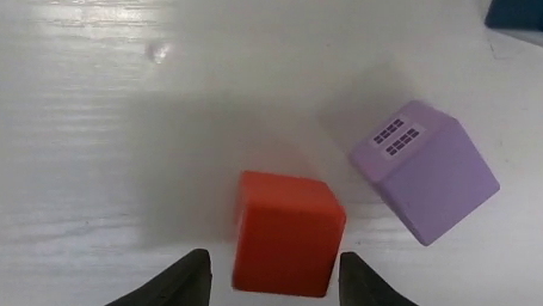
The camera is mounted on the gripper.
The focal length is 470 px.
Q: If the purple block @ (421,163) and the light orange block @ (292,218) swapped places, on which side of the light orange block @ (292,218) would the purple block @ (421,163) then be in the image, left or right?
A: Left.
Q: Scanning this image left to right, as in English, would you reach the purple block @ (421,163) after or before the centre?
A: After.
